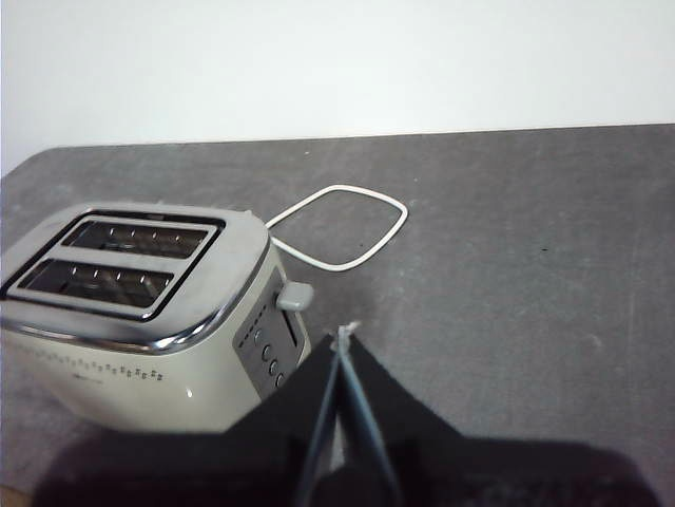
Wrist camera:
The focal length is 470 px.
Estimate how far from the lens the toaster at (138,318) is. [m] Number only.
0.340
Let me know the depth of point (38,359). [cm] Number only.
39.8
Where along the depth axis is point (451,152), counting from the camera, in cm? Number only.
75.7
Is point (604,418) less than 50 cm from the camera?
Yes.
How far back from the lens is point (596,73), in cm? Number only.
68.8
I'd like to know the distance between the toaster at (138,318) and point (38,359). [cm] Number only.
13.1
